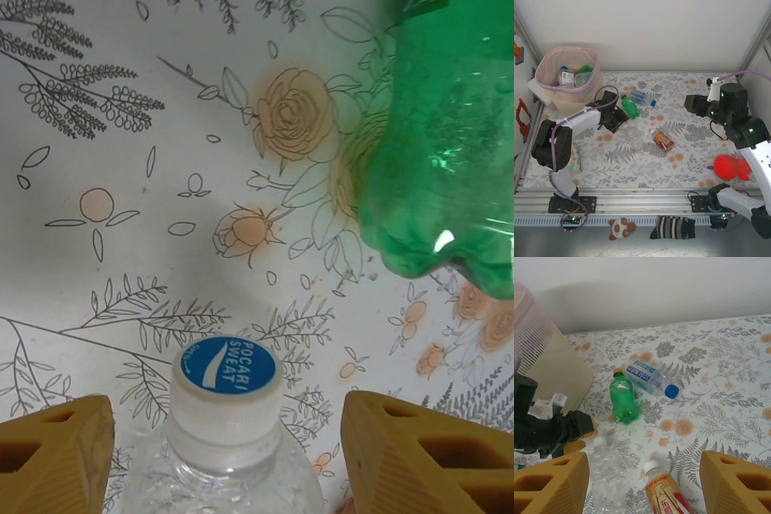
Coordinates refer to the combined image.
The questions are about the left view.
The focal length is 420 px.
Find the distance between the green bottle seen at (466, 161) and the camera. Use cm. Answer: The depth is 11.1 cm.
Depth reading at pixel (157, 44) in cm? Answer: Looks like 10.2 cm.
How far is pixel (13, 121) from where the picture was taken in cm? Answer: Approximately 9.2 cm.
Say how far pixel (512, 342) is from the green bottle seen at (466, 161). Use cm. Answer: Around 19.7 cm.
